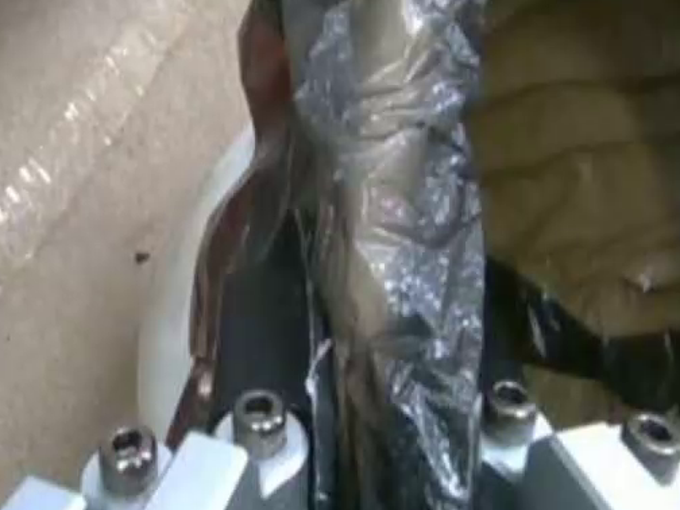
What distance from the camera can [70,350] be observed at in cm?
47.2

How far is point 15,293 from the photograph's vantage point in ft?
1.485

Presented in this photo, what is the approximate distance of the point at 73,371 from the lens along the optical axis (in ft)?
1.538

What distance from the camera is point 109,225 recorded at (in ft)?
1.700

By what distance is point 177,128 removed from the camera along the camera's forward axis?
584mm

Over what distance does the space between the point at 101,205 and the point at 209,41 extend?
0.185 metres

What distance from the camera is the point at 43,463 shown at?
1.439 ft

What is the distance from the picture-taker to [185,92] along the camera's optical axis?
599 millimetres

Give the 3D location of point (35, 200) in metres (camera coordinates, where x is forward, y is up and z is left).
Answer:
(0.479, 0.032, 0.235)

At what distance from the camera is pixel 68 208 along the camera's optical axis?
0.496 m

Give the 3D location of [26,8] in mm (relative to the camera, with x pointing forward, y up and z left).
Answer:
(509, 153, 259)

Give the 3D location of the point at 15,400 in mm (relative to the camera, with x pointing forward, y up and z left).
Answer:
(435, -77, 228)

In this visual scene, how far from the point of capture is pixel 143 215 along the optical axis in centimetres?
54.1
